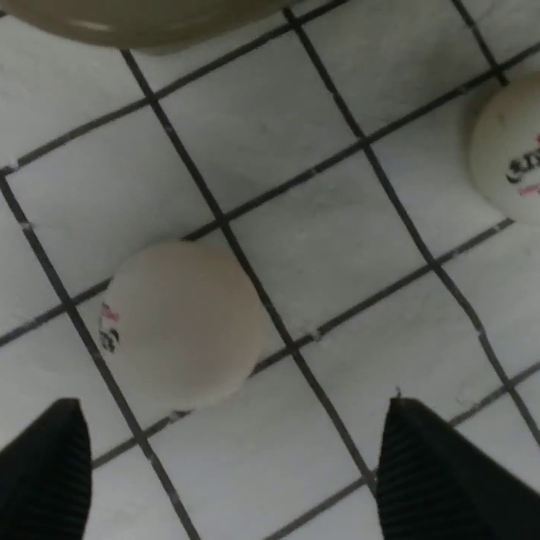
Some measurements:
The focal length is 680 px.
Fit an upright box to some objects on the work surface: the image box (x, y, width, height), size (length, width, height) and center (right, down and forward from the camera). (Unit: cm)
- white ping pong ball: [100, 242, 166, 168], [3.9, 3.7, 3.4], [-2.1, 1.4, 16.6] cm

